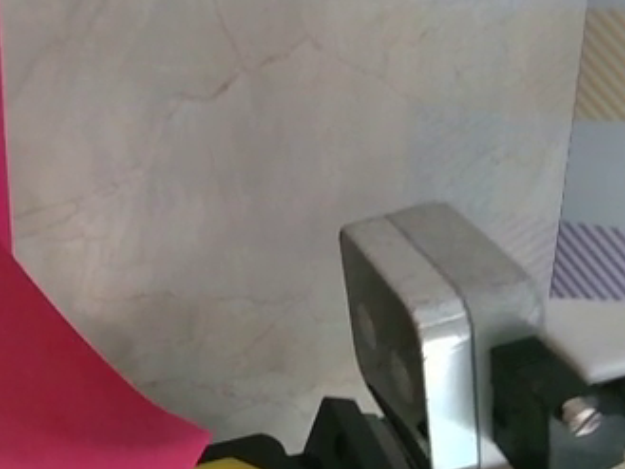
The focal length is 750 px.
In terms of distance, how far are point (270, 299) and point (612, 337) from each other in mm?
125

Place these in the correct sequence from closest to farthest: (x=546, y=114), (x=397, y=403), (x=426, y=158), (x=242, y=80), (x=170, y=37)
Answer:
(x=397, y=403), (x=170, y=37), (x=242, y=80), (x=426, y=158), (x=546, y=114)

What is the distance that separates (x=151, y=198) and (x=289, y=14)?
77mm

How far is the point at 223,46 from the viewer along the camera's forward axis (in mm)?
196

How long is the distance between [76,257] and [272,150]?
8.3 centimetres

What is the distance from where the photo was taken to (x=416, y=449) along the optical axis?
0.15 metres

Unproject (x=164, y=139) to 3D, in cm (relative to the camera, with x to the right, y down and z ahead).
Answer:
(-3.6, -2.3, 18.0)

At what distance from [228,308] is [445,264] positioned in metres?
0.10

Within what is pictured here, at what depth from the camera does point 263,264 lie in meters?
0.23

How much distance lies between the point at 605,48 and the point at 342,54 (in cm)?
43.1

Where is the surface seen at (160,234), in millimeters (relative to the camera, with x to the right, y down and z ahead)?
(-38, 0, 186)

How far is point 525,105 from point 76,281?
36.6 centimetres

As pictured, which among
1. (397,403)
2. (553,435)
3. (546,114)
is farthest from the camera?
(546,114)

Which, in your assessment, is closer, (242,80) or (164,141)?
(164,141)

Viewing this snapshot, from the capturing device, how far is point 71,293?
16.1 centimetres

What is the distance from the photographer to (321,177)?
0.845 ft

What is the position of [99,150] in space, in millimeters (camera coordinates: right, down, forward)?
(-47, -19, 162)

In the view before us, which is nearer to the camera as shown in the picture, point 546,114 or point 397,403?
point 397,403

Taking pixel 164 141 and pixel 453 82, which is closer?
pixel 164 141

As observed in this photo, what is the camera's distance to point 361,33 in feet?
0.87

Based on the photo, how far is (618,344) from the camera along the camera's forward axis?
0.431 ft

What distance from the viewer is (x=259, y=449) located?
180mm

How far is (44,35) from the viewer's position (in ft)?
0.47
